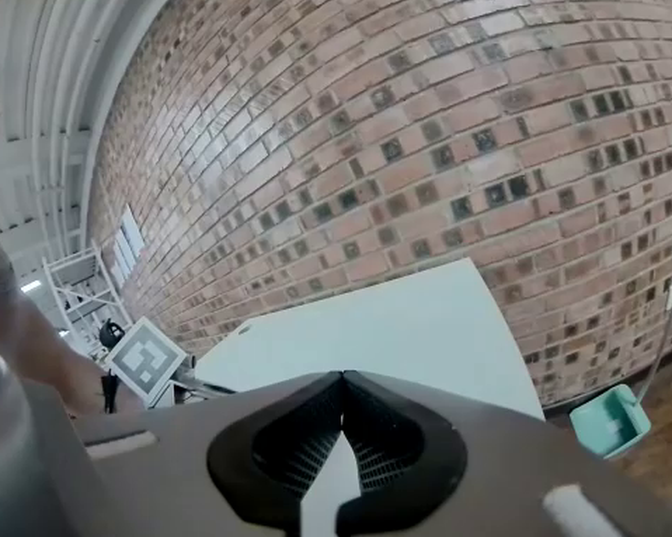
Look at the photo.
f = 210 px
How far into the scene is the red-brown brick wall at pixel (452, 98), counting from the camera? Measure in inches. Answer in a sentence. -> In this image, the depth of the red-brown brick wall at pixel (452, 98) is roughly 13.4 inches.
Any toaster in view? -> no
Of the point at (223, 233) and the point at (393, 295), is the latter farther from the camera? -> no
